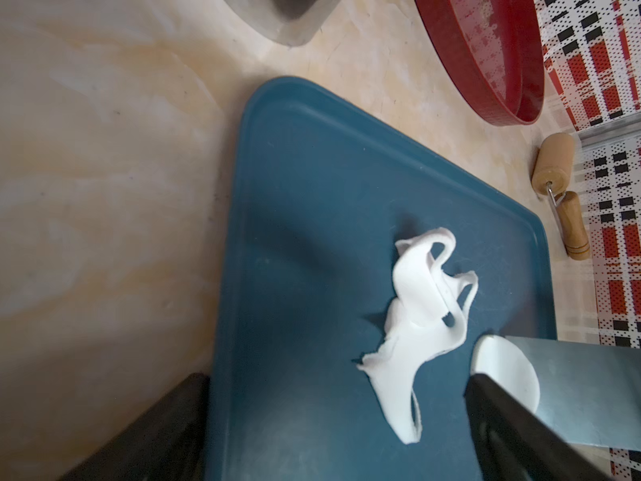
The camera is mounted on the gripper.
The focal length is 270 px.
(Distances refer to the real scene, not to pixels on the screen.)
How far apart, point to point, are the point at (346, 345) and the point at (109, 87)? approx. 13.2 centimeters
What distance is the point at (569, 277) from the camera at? approx. 41.9 centimeters
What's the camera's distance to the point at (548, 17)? approx. 46.5 centimeters
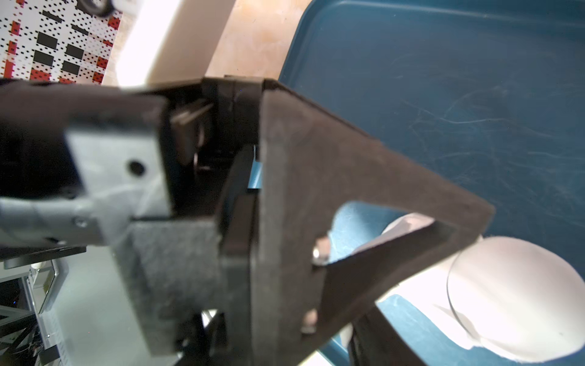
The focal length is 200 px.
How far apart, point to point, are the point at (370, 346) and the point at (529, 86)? approx. 16.6 centimeters
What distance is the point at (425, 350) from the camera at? approx. 14.6 centimeters
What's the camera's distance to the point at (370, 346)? approx. 6.8 centimeters
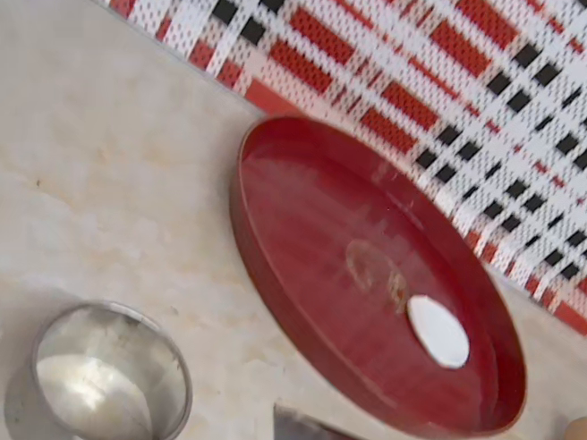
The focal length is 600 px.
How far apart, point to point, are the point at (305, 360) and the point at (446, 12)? approx. 35.7 centimeters
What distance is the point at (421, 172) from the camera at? approx. 68.7 centimeters
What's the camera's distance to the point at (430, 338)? approx. 47.8 centimeters
